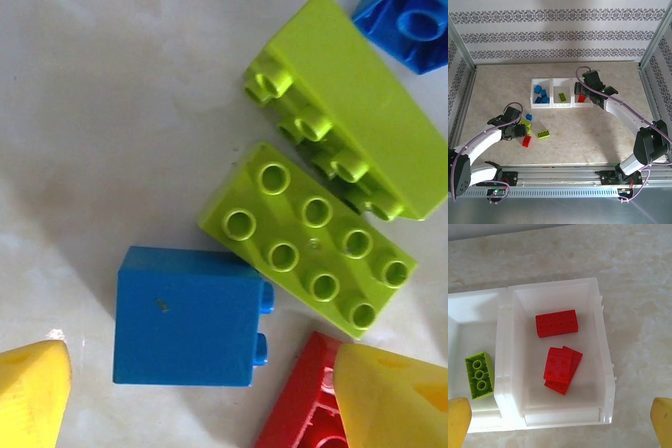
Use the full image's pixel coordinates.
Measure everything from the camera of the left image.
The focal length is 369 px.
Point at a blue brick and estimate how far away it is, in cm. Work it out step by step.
Location: (186, 317)
Edges: (116, 314), (259, 321)
Span in pixels = sqrt((259 - 116)^2 + (321 - 314)^2) = 143 px
True span ≈ 3.8 cm
Depth = focal length * true span / span in pixels = 369 * 3.8 / 143 = 9.8 cm
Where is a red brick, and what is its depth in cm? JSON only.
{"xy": [303, 406], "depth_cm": 11.8}
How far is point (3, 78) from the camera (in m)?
0.114
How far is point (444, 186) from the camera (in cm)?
9.9
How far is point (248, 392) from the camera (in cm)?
13.7
